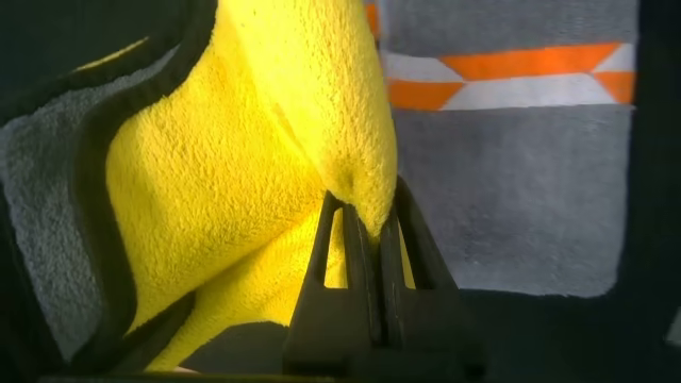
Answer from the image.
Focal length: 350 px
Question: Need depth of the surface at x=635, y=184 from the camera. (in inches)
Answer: around 8.2 in

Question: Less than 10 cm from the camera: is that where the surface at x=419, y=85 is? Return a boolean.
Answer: false

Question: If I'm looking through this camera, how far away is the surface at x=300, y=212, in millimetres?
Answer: around 153 mm

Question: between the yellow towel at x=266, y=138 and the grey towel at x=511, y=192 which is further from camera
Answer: the grey towel

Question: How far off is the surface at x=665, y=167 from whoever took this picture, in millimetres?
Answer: around 205 mm

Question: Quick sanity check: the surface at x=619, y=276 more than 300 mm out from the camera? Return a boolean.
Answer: false

